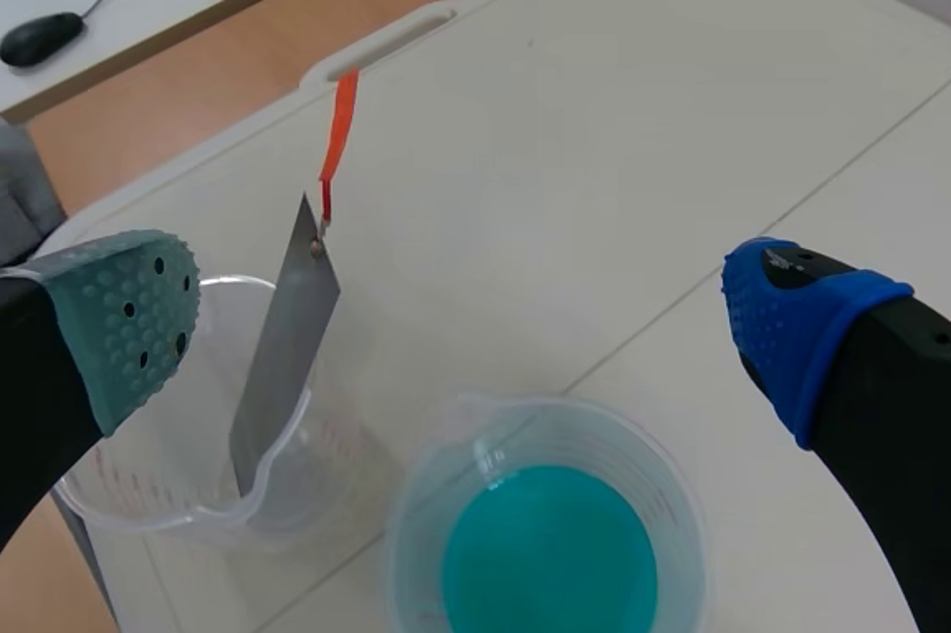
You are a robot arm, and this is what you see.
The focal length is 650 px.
depth check: the blue solution vs the mouse, which is farther
Use a full sentence.
Between the blue solution and the mouse, the more distant from the lens is the mouse.
Determine the length of the mouse. Use a full sentence.
The overall length of the mouse works out to 10.2 cm.
Measure the width of the mouse from the image. Use a full sentence.
The span of the mouse from edge to edge is 4.9 cm.
please estimate depth for the plate
Use a full sentence.
Along the camera's viewing axis, the plate is 22.4 cm out.
